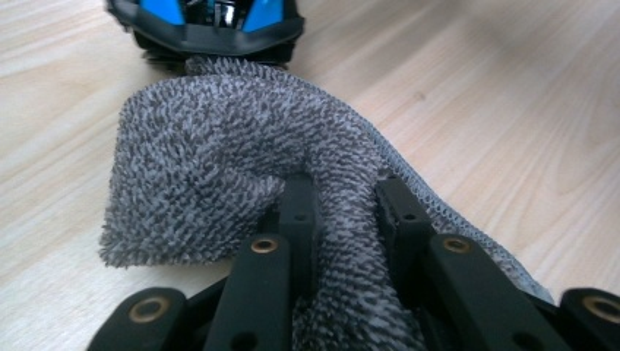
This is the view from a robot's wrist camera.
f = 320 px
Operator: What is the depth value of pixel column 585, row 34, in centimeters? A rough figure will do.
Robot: About 21 cm from the camera.
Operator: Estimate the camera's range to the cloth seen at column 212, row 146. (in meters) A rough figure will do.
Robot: 0.09 m.
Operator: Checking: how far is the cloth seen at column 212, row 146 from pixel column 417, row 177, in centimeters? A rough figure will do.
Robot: Roughly 7 cm.
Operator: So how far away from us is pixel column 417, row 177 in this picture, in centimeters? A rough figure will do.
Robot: Approximately 11 cm.
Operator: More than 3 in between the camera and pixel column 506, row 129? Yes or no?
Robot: Yes.
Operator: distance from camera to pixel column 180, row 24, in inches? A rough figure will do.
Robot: I'd estimate 4 in.
